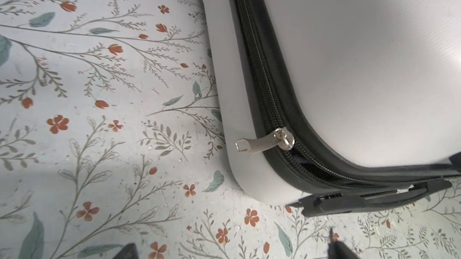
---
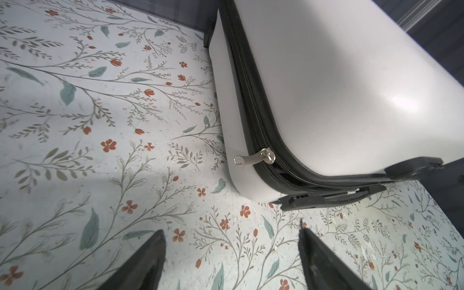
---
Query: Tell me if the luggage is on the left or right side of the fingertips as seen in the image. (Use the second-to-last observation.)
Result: right
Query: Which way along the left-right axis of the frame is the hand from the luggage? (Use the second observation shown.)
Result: left
